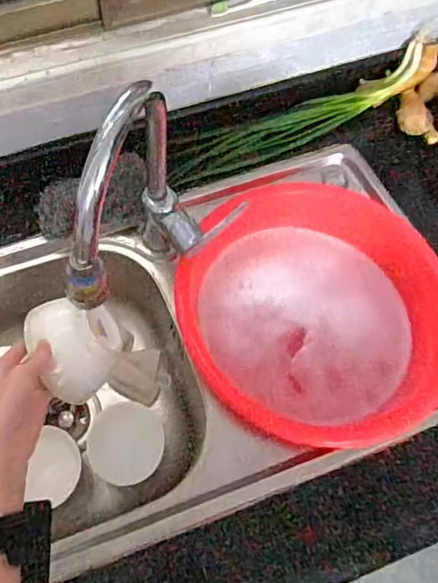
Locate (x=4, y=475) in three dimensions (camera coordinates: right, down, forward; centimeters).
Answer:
(-17.5, 14.8, 45.2)

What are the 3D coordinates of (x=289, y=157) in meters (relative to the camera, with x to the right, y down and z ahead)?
(0.113, -0.217, 0.876)

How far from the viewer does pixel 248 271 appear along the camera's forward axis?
2.719 feet

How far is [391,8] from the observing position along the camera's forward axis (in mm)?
793

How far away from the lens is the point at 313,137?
0.87 meters

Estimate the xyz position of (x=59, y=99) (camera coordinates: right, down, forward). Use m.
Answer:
(-0.217, -0.261, 0.690)

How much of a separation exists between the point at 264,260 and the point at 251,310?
0.08 metres

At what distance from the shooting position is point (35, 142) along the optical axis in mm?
722

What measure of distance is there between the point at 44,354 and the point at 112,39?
1.390ft

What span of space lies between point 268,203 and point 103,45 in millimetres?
354

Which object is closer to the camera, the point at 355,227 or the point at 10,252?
the point at 10,252

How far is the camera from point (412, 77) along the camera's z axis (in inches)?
34.68

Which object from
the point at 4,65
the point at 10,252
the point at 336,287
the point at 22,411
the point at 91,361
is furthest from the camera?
the point at 336,287

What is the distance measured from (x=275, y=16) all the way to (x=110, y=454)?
659 mm

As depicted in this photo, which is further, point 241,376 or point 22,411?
point 241,376

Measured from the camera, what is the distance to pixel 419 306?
31.12 inches

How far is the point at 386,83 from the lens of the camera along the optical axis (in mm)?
886

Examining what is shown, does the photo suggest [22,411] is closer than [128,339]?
Yes

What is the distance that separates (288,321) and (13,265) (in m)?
0.40

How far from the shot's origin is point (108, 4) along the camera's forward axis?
24.93 inches

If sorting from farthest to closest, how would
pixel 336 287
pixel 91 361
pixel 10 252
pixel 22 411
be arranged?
pixel 336 287 → pixel 10 252 → pixel 91 361 → pixel 22 411

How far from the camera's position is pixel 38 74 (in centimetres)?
63.7

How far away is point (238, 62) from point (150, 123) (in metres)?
0.28
